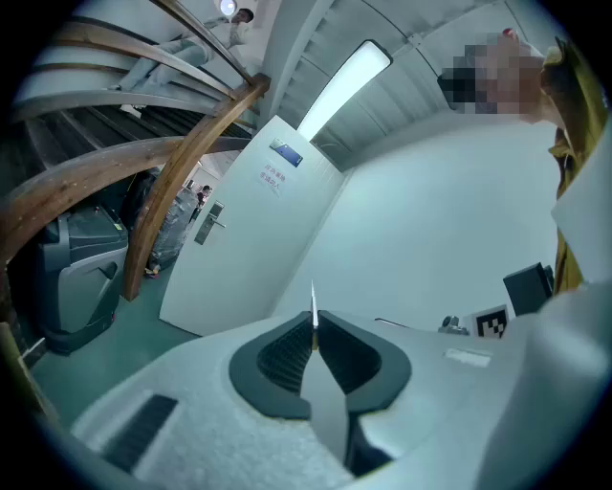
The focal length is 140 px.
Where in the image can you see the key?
[313, 304]

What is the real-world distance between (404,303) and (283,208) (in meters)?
1.04

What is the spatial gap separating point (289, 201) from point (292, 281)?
0.69 meters

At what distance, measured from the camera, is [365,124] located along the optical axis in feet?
3.92

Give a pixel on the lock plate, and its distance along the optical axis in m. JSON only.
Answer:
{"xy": [210, 221], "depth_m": 0.943}

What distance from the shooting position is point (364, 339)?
0.215ft

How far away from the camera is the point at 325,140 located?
1633mm

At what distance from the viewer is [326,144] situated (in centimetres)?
163.1

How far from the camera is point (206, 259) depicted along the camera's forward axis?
97.0cm

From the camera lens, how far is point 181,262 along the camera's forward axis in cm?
88.5

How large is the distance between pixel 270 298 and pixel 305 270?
1.427ft

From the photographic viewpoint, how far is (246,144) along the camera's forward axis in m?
2.11

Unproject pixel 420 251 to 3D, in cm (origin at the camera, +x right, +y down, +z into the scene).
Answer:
(46.3, 3.1, 50.1)

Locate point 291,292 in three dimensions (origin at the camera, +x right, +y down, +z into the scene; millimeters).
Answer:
(-127, 402, 1153)

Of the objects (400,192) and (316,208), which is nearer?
(400,192)

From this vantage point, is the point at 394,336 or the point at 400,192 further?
the point at 400,192

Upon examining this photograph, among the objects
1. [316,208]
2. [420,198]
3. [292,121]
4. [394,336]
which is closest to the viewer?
[394,336]

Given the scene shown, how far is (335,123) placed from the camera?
1379 mm

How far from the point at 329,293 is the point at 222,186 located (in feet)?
3.44
